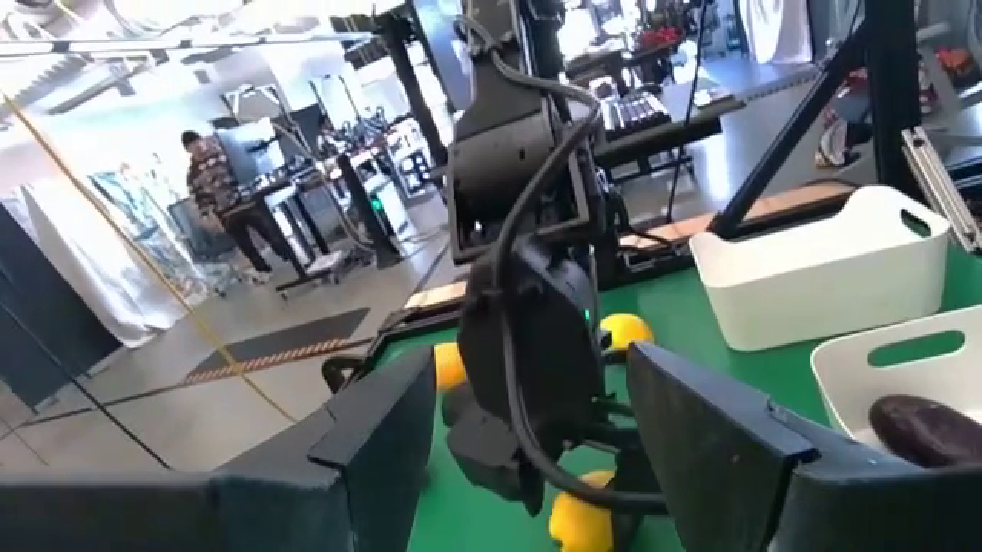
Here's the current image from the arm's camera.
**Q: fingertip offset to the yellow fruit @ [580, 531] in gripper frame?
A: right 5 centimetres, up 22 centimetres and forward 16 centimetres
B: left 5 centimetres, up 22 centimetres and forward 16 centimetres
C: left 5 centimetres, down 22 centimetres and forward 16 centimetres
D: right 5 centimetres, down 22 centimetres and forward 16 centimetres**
D

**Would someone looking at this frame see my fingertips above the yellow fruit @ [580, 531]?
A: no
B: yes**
B

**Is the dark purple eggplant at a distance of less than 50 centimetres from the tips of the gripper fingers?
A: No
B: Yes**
B

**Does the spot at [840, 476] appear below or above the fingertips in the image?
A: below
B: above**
A

